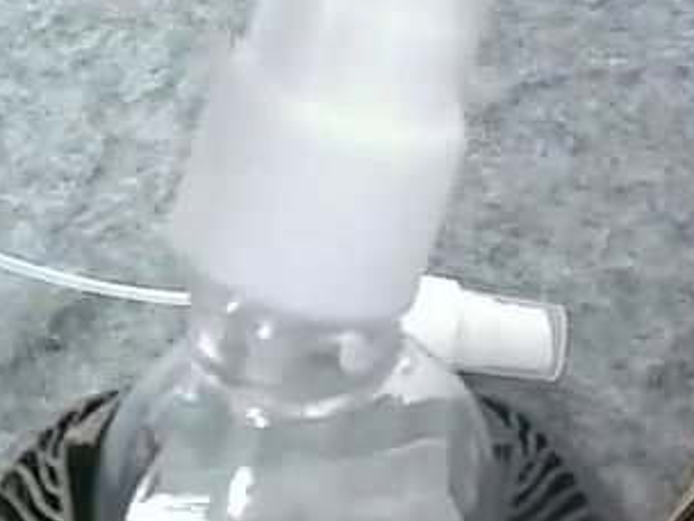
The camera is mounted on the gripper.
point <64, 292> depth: 25.3 cm
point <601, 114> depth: 29.1 cm
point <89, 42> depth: 29.6 cm
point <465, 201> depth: 27.4 cm
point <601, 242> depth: 26.9 cm
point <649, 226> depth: 27.3 cm
